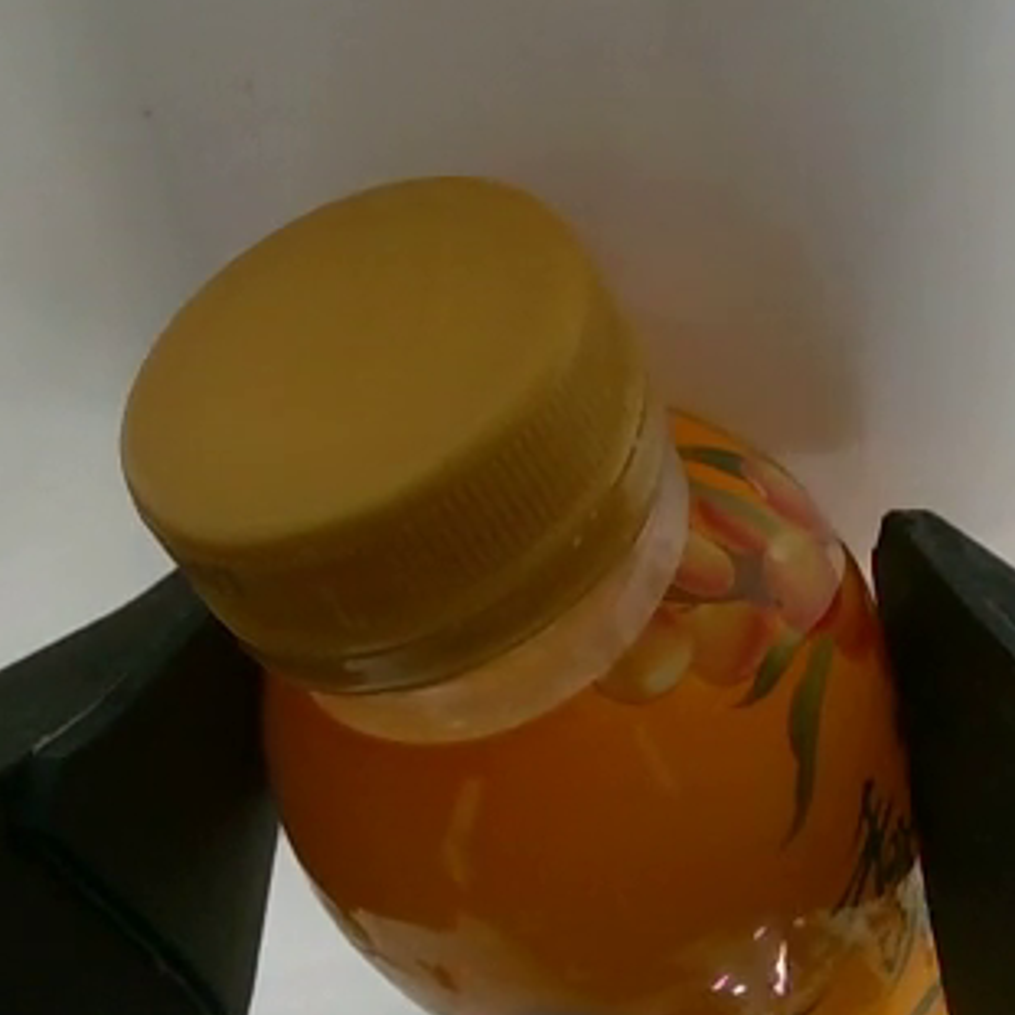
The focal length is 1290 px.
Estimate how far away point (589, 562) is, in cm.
9.6
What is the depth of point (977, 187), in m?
0.124
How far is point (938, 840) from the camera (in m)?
0.121
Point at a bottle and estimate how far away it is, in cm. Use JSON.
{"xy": [556, 628], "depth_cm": 9.7}
